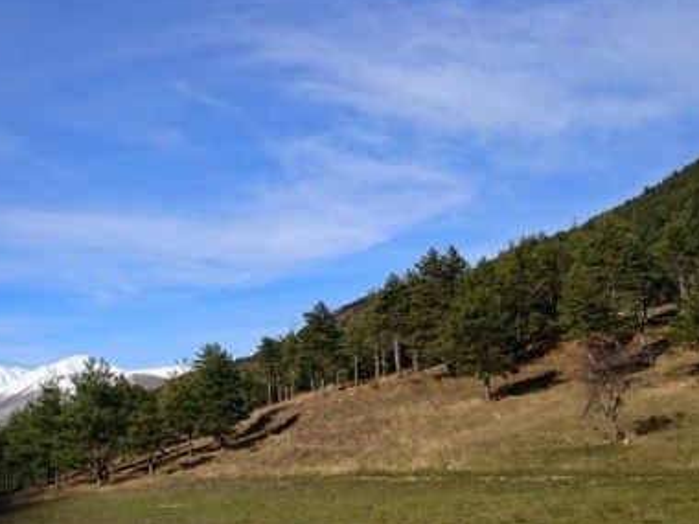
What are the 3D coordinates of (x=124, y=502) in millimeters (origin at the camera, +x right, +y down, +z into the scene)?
(-15862, 16996, 59001)

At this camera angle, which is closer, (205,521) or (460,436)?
(205,521)

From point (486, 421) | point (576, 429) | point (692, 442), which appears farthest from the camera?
point (486, 421)

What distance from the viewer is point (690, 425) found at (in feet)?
194

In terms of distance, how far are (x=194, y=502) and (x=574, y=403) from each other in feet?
120

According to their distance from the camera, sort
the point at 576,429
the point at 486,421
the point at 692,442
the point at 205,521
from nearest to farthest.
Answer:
1. the point at 205,521
2. the point at 692,442
3. the point at 576,429
4. the point at 486,421

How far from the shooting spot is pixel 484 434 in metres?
70.4

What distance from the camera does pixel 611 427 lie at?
63061 mm

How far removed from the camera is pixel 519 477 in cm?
5052

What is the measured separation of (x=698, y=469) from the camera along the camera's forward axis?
46833 millimetres

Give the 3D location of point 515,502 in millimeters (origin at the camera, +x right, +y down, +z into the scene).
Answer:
(7057, 10423, 38174)

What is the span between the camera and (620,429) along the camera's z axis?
60766 millimetres

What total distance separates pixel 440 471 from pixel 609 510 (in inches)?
1003

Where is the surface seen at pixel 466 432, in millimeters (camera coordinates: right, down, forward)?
(9571, 14400, 73988)

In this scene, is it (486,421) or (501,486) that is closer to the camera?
(501,486)

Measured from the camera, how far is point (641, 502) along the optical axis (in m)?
35.3

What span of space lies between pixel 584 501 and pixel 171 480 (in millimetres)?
48620

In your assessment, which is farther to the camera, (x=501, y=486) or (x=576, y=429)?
(x=576, y=429)

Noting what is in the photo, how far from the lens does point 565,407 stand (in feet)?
247

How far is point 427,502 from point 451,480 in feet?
34.8

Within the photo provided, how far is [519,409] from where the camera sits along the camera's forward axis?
79.4 metres

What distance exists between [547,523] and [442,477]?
23.1 metres

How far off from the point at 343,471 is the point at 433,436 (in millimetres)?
14110
